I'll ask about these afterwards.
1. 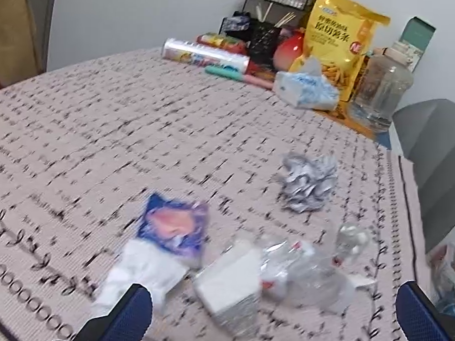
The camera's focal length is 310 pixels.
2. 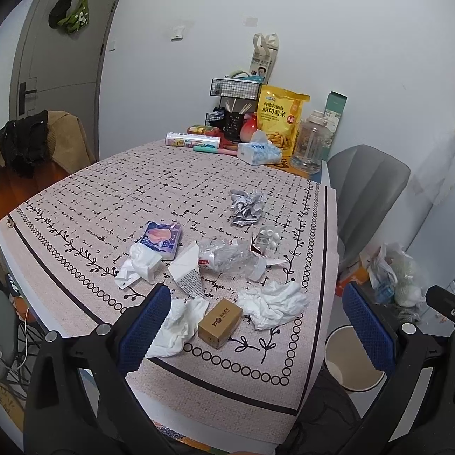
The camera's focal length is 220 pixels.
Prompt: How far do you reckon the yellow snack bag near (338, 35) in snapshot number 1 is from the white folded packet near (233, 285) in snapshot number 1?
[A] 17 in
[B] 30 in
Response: B

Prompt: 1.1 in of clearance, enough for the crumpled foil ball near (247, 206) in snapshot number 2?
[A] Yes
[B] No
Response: B

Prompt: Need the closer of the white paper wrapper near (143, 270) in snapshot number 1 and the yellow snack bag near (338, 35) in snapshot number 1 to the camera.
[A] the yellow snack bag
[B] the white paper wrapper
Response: B

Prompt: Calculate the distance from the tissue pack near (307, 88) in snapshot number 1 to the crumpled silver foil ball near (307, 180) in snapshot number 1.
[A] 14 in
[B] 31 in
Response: A

